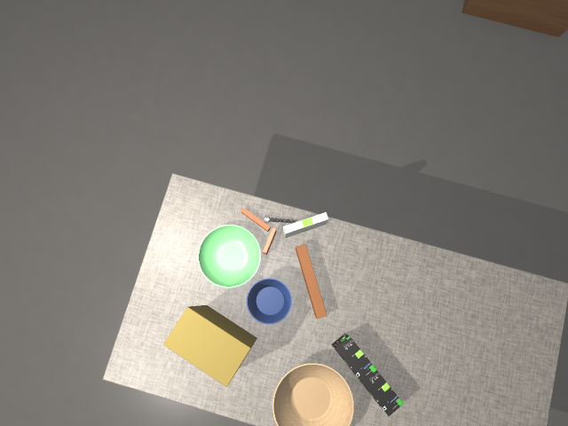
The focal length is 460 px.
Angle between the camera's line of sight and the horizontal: 79 deg
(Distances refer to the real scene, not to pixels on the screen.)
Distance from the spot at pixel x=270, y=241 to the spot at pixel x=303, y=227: 9cm
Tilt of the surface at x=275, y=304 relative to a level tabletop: 0 deg
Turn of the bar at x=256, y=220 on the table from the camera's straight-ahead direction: 54 deg
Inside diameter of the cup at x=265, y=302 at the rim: 9cm
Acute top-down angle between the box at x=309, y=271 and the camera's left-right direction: 74 deg
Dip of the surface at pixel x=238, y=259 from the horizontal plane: 0 deg
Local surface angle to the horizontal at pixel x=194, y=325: 0 deg
